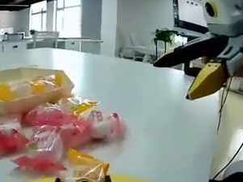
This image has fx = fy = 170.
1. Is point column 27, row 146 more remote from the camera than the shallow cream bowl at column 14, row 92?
no
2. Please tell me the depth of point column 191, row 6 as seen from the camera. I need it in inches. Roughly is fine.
33
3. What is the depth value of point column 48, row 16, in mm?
4784
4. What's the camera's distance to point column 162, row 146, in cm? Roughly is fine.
19
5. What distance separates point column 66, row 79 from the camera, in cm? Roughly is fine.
30
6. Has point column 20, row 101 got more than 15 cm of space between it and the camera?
yes
